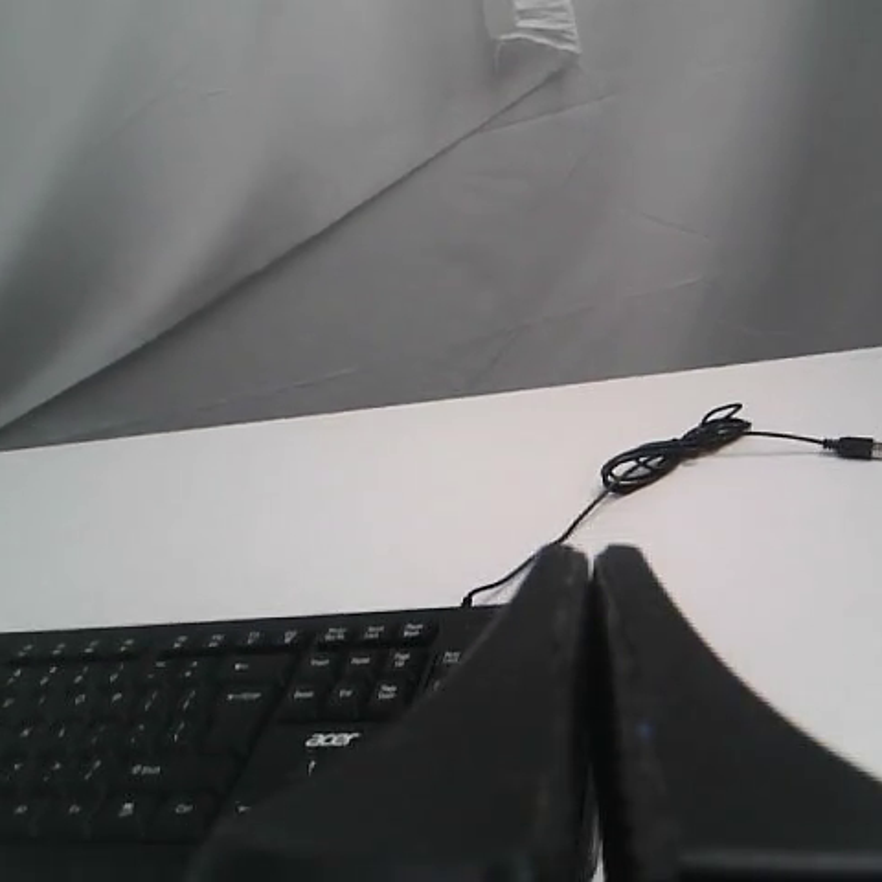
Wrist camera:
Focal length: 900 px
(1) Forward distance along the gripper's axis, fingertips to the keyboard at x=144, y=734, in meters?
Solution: Approx. 0.214 m.
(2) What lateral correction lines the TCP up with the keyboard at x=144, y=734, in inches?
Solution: Maybe 7.2 in left.
